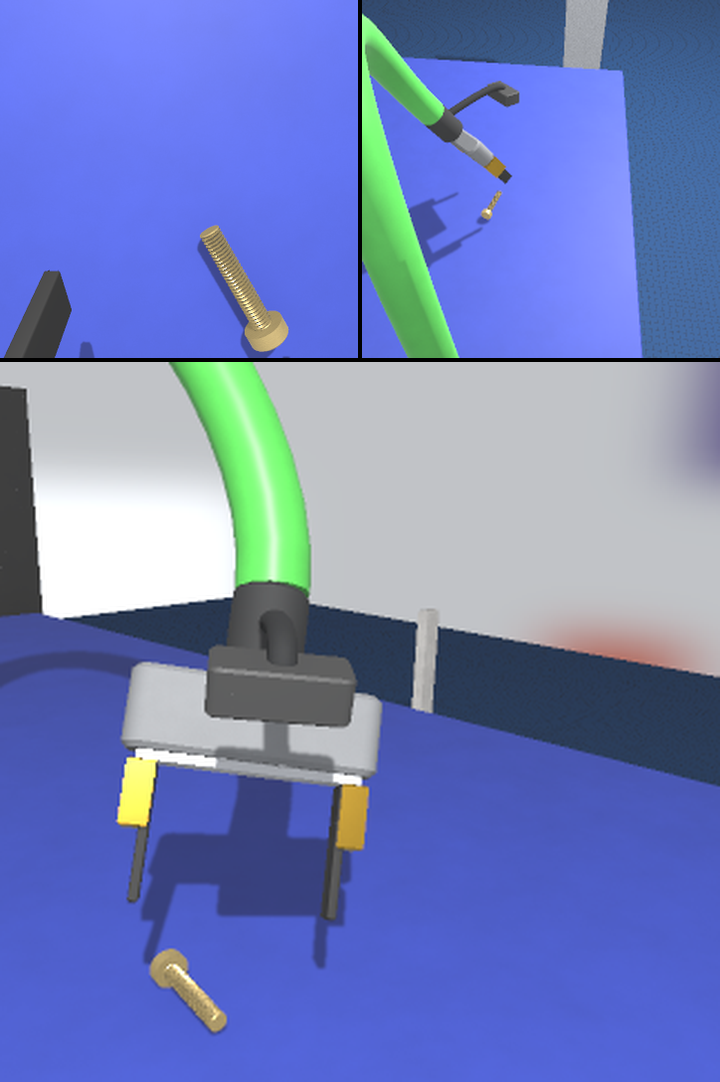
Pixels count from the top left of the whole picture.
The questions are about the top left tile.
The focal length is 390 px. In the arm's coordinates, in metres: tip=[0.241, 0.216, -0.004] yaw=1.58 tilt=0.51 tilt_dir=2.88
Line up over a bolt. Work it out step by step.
Bolt: at (261, 322)
Where the gripper would land: (191, 235)
Error right in the image ≈ 0.038 m
Error up in the image ≈ -0.044 m
Image right, in the arm's axes = (cos(yaw), sin(yaw)) = (cos(1.58), sin(1.58)) = (-0.009, 1.000)
Image up, in the arm's axes = (-sin(yaw), cos(yaw)) = (-1.000, -0.009)
Move = error right · image right + error up · image up = 0.038 · (-0.009, 1.000) + (-0.044) · (-1.000, -0.009) = (0.044, 0.038) m
New position = tip + move = (0.241, 0.216) + (0.044, 0.038) = (0.285, 0.254) m
Length of the move = √(0.044² + 0.038²) = 0.058 m
Lined up before moving (within 0.02 m)? 0.058 ≥ 0.02, so no
